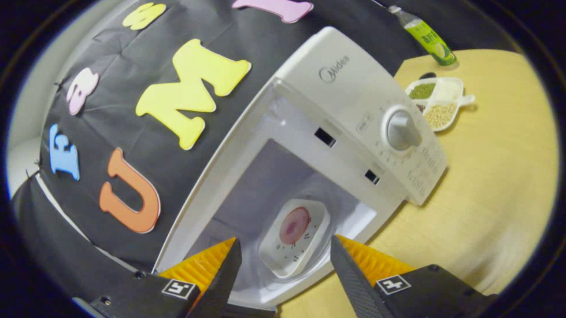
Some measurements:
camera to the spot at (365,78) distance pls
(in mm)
~130 millimetres
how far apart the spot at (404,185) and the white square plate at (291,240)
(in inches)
~9.2 inches
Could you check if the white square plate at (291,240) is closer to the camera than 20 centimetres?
no
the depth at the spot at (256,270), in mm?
~313 millimetres
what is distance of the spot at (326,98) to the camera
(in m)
~0.129 metres
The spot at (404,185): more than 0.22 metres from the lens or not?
no
